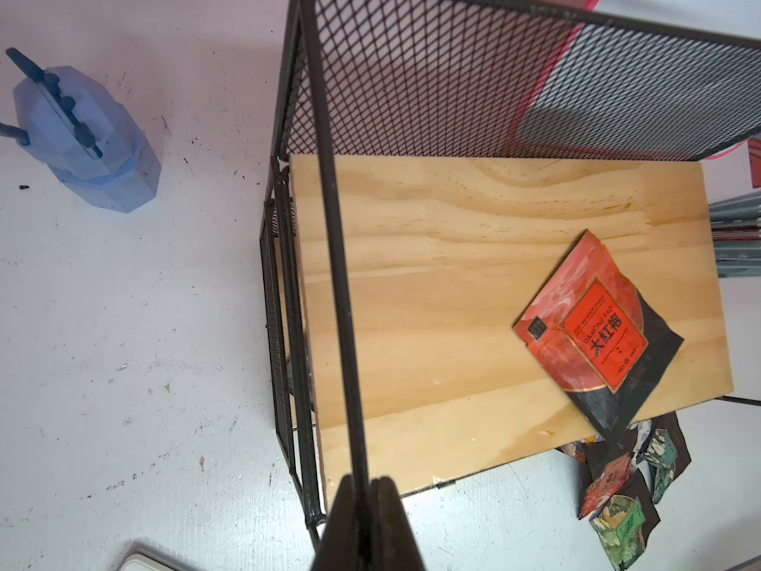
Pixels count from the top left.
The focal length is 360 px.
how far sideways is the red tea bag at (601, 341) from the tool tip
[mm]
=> 137 mm right to line up with the red tea bag.
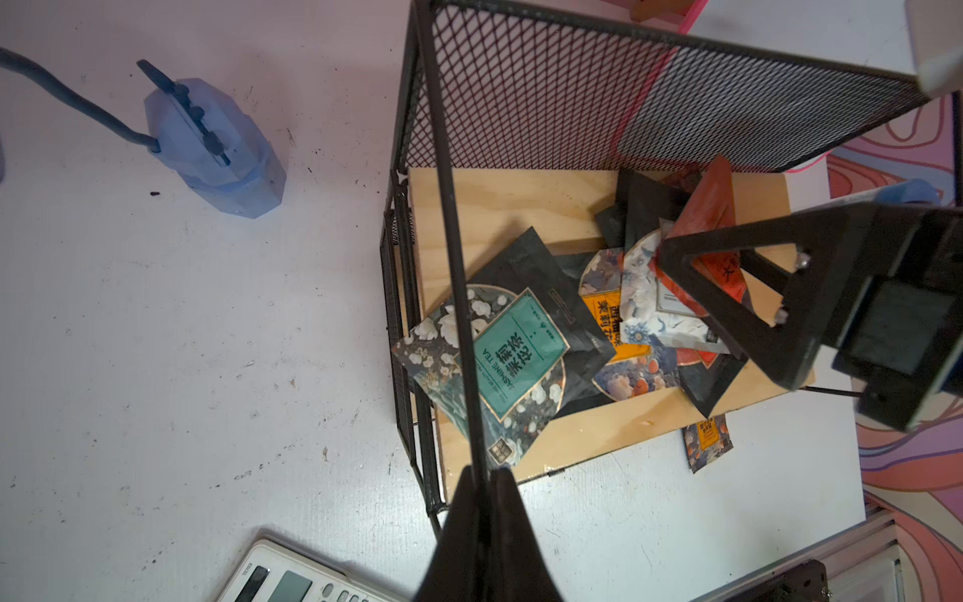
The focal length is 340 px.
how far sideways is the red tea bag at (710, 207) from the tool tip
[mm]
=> 137 mm right to line up with the red tea bag at (710, 207).
